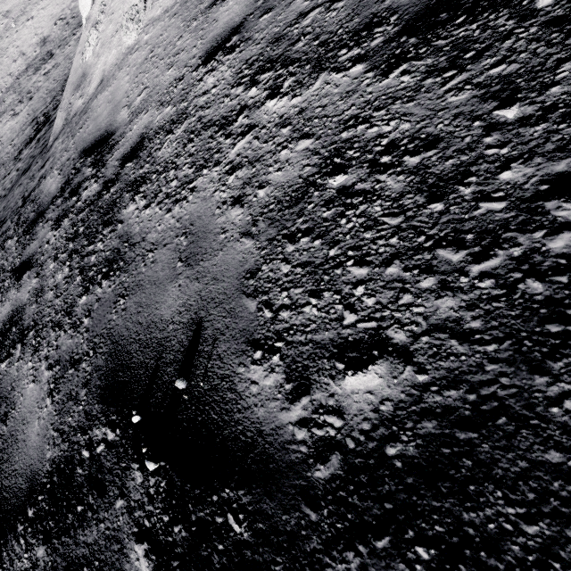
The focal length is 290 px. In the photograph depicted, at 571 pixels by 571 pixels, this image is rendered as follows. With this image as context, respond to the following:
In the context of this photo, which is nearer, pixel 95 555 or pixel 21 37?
pixel 95 555

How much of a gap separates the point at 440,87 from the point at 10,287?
501 cm

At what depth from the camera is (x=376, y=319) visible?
97cm

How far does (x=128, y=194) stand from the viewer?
8.69 feet

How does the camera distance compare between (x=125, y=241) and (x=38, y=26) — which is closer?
(x=125, y=241)

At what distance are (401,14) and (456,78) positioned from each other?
648 millimetres

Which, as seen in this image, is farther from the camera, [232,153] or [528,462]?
[232,153]

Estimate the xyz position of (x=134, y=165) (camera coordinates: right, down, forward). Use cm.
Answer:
(-149, -118, 280)

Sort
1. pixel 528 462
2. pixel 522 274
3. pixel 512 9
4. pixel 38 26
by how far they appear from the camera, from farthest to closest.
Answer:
1. pixel 38 26
2. pixel 512 9
3. pixel 522 274
4. pixel 528 462

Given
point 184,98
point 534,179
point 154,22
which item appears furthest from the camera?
point 154,22

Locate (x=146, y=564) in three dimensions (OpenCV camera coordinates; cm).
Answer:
(-53, 106, 109)

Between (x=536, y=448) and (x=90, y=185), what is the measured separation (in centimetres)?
432

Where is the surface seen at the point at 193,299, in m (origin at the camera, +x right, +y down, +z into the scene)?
(-0.50, 0.07, 1.55)

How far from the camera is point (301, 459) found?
925 millimetres

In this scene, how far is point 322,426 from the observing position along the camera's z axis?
0.93 metres

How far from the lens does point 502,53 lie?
1.07 meters

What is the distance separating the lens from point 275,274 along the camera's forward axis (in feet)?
4.24

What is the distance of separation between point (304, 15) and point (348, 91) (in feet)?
3.44

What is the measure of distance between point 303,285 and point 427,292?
0.47m

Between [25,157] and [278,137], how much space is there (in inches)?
887

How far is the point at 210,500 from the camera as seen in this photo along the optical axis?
3.43 feet

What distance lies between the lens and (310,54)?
1.75 meters

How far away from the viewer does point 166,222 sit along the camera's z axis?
6.73ft
